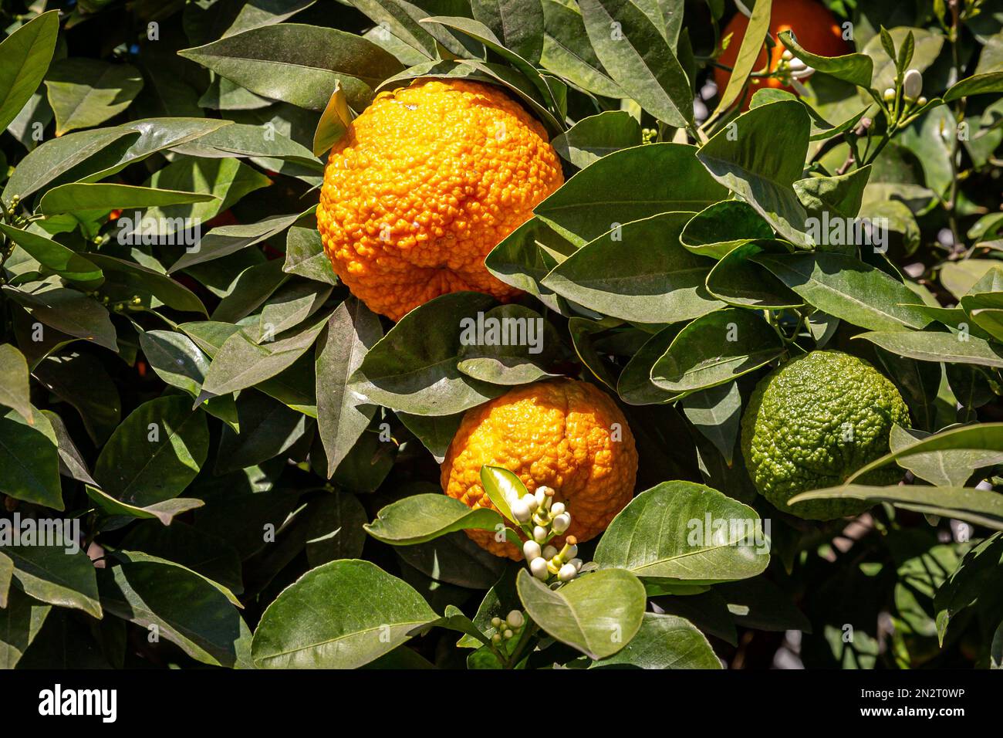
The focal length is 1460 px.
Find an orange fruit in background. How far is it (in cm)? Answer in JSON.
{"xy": [431, 192], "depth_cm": 53.0}
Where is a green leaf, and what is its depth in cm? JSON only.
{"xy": [298, 63], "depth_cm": 58.0}
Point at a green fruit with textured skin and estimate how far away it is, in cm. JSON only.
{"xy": [821, 430], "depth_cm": 52.9}
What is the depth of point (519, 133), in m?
0.55
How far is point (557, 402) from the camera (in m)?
0.55
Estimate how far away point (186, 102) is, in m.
0.66
